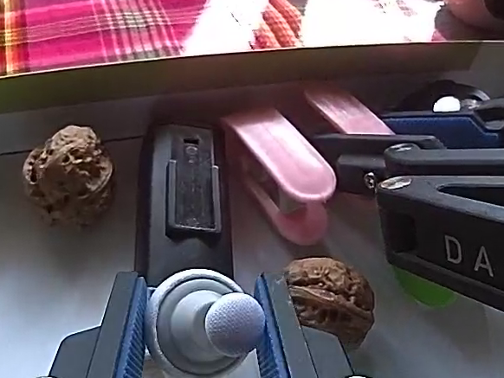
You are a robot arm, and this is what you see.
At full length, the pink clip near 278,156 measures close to 5 centimeters.
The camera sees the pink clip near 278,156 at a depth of 16 centimeters.
